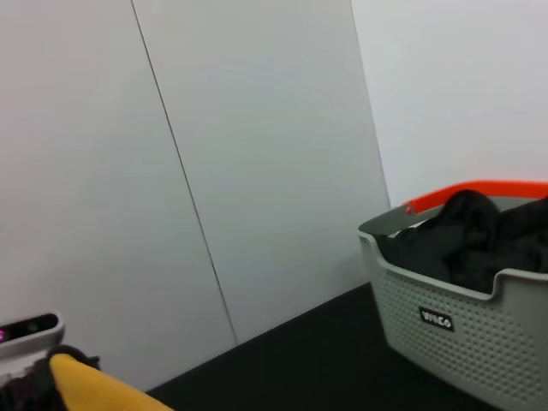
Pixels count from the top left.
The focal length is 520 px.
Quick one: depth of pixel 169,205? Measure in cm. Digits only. 85.3
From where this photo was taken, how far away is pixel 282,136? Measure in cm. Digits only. 93.6
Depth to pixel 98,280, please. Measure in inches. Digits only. 32.0
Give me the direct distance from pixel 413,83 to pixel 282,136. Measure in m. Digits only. 0.247
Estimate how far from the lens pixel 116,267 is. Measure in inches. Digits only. 32.4
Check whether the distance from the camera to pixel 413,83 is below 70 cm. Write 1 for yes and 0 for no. 0
